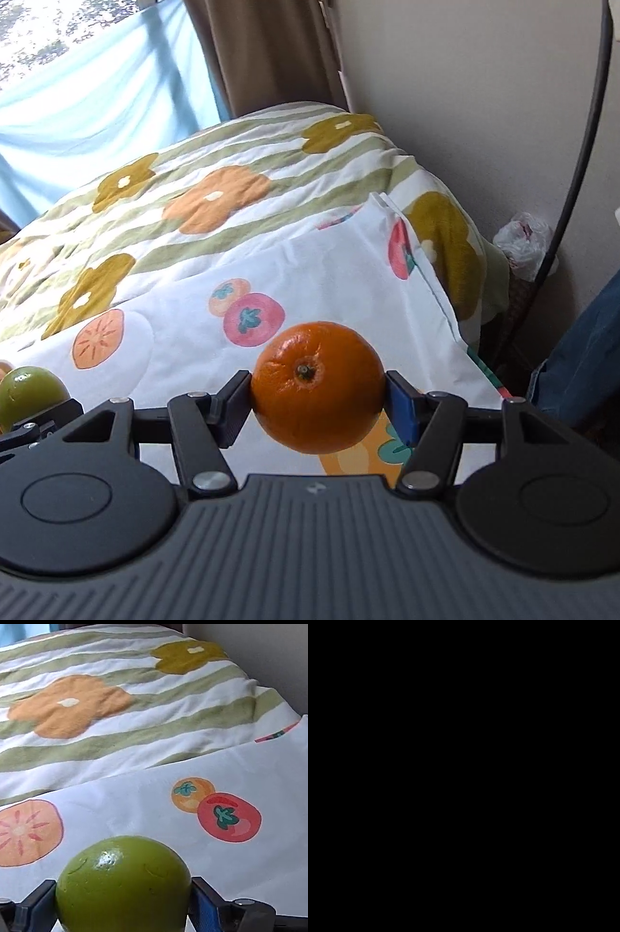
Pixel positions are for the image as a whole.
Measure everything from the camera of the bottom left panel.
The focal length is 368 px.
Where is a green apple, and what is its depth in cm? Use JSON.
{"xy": [123, 901], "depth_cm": 12.1}
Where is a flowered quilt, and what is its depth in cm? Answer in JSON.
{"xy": [32, 699], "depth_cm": 87.3}
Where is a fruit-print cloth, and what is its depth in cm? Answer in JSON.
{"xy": [278, 778], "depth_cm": 36.7}
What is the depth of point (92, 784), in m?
0.376
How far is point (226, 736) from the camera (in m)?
0.708
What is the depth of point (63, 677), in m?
0.942
